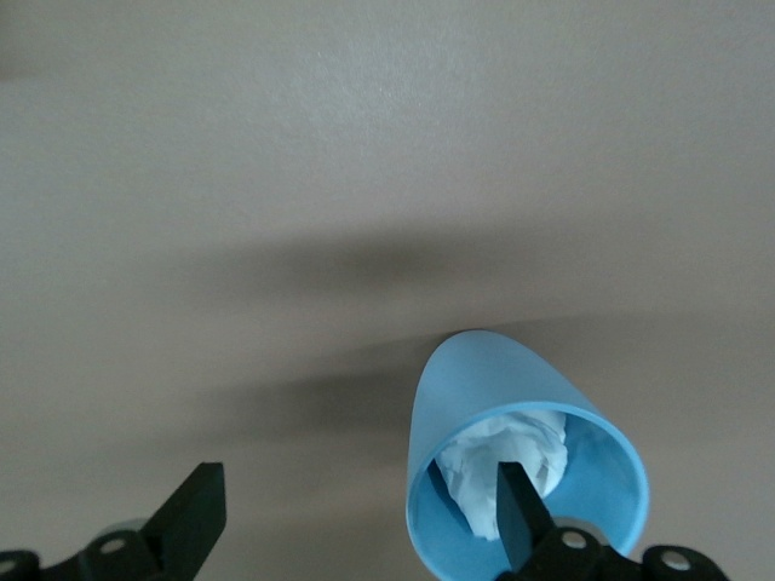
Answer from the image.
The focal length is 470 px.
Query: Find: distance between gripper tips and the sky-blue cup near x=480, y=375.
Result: 5.7 centimetres, roughly.
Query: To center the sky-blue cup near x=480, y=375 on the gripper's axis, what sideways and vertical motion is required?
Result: The gripper should go 4.5 centimetres to the right and 3.0 centimetres up.
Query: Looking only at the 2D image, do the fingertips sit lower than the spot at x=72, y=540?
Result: No.
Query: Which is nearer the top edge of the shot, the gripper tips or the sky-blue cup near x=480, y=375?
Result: The sky-blue cup near x=480, y=375 is closer to the top edge than the gripper tips.
